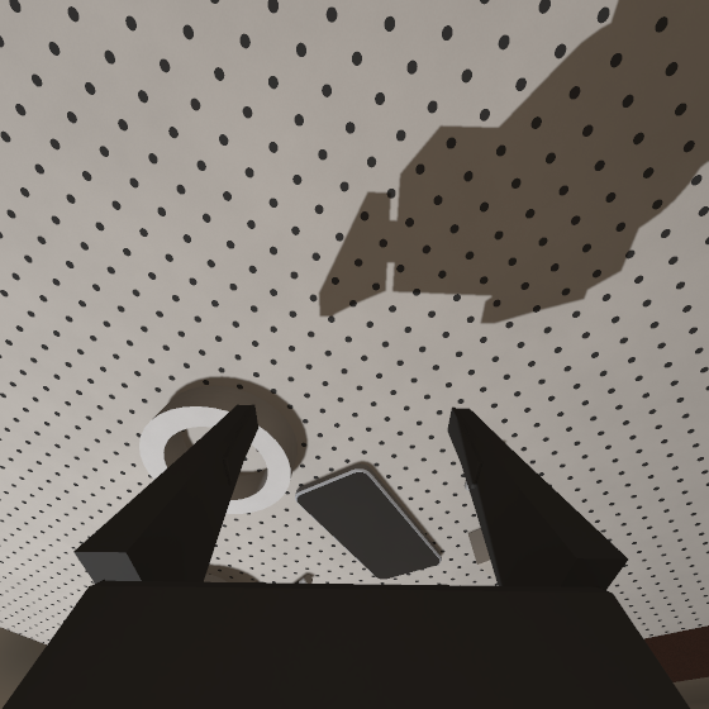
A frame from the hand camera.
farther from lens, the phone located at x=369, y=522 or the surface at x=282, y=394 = the phone located at x=369, y=522
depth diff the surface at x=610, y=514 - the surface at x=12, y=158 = 108 millimeters
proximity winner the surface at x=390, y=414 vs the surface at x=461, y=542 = the surface at x=390, y=414
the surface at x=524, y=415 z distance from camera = 212 millimeters
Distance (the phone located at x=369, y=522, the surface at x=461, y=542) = 100 millimeters
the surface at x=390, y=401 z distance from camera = 211 millimeters
